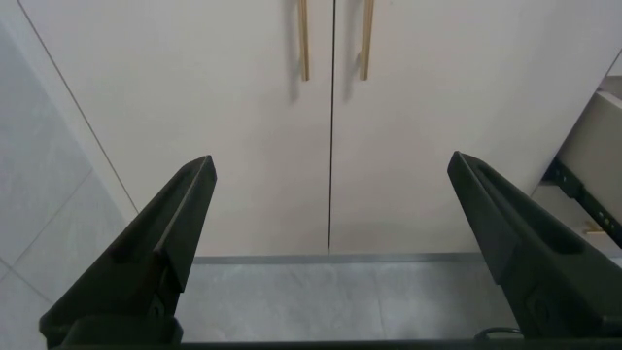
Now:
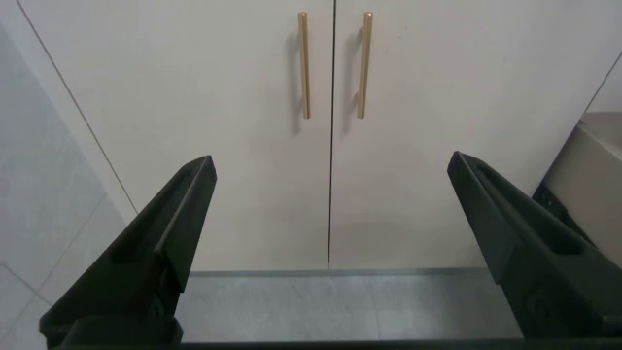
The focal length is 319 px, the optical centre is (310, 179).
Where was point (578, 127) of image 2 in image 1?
[597, 94]
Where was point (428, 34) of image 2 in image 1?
out of view
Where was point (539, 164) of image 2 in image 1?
[554, 136]
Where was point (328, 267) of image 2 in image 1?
[329, 252]
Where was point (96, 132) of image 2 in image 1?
[80, 100]
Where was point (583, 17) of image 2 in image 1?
out of view
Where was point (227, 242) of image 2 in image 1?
[222, 224]
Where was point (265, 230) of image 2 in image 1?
[262, 211]
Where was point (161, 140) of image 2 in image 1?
[150, 108]
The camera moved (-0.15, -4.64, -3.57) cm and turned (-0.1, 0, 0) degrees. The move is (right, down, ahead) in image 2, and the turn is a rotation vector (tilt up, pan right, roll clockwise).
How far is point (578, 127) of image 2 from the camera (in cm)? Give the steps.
Same point in image 1: (597, 94)
Lens distortion: small
Without the rotation = (597, 94) rotated by (0.1, 0, 0) degrees = (597, 93)
Disparity in y = 93 - 127 = -34 px
Pixels from centre = 93 - 179 = -86 px
Depth = (focal length * move down - pixels from centre * move ahead) / disparity = (319 * (-4.64) - (-86) * (-3.57)) / (-34) = (-1480.16 - 307.02) / (-34) = -1787.18 / (-34) = 52.6 cm
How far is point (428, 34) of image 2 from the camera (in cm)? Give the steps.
Same point in image 1: out of view, so can't triangulate
Depth by eye ≈ 41.4 cm
